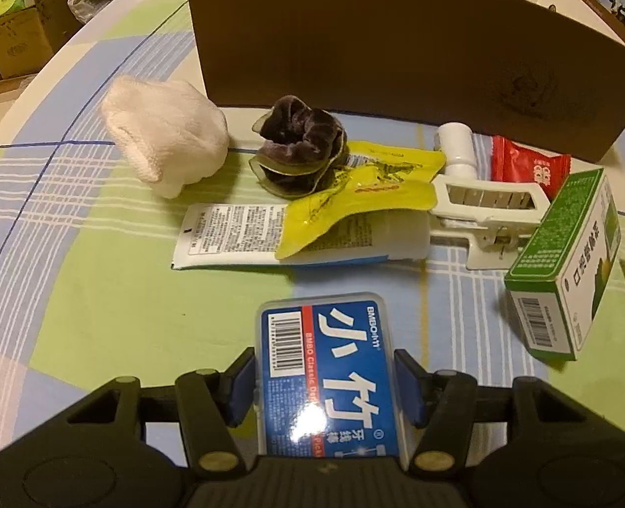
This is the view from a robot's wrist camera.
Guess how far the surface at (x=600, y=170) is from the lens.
0.176 metres

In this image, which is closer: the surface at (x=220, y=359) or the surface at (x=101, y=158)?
the surface at (x=220, y=359)

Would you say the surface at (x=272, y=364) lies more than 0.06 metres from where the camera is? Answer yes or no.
yes

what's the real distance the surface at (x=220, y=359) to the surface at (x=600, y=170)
0.250 metres

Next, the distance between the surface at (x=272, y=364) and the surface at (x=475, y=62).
0.217 metres

